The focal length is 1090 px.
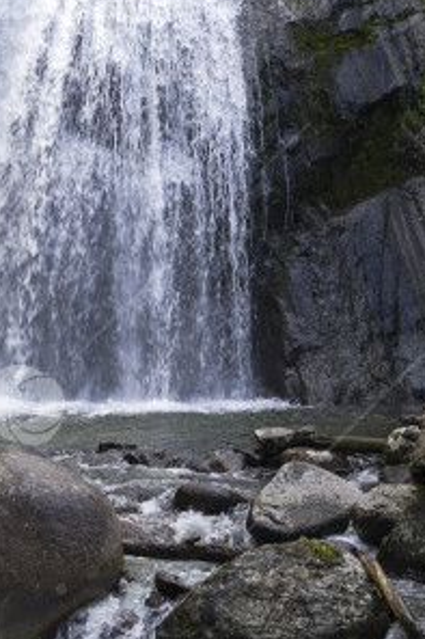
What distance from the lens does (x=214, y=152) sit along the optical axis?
691 inches

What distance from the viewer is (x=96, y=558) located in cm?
719

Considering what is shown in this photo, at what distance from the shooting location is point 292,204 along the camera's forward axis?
17.7m

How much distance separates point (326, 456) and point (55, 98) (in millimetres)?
8789

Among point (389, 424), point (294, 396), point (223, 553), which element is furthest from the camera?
point (294, 396)

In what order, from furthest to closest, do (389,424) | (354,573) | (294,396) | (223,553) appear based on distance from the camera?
1. (294,396)
2. (389,424)
3. (223,553)
4. (354,573)

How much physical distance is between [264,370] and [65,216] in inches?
155

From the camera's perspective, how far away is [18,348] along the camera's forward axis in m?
16.7

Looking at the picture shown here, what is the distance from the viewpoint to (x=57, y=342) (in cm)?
1671

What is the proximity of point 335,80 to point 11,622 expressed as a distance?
13.0m

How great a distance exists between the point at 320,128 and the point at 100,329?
16.1ft

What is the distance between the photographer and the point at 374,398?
16.3 meters

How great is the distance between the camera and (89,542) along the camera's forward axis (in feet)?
23.6

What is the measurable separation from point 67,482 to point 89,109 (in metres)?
11.2

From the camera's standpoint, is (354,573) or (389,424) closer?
(354,573)

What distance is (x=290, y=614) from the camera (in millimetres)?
6424

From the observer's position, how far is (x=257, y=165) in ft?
58.2

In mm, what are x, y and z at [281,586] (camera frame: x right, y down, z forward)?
(398, 1553, 6485)

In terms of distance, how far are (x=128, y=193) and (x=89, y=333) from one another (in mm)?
2320

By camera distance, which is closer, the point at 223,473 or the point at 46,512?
the point at 46,512

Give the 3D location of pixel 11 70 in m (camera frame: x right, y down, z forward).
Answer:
(-3.31, -4.12, 17.70)

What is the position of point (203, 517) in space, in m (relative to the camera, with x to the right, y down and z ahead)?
(-0.08, 1.65, 9.26)

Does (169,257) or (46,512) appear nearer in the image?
(46,512)
